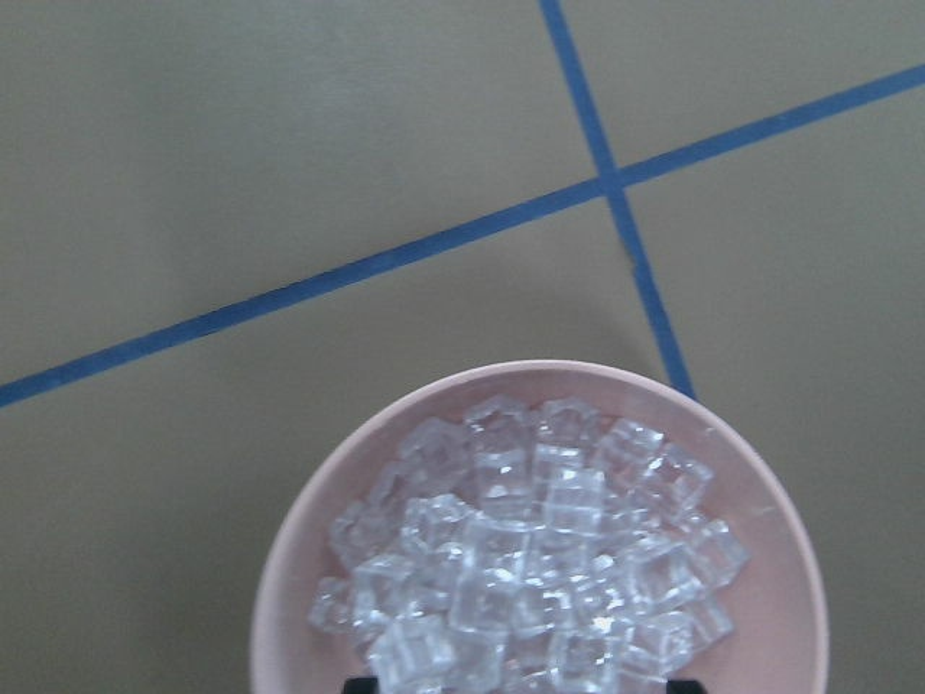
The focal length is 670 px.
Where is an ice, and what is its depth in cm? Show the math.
Position in the image: (333, 610)
Edge pixels: (326, 632), (339, 580)
Size in pixels = √((339 − 326)² + (632 − 580)²) = 54 px
Physical size ≈ 2.1 cm
Depth = focal length × physical size / size in pixels = 670 × 2.1 / 54 = 26.1 cm
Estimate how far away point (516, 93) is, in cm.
33.8
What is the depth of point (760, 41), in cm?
34.2
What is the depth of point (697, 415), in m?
0.24
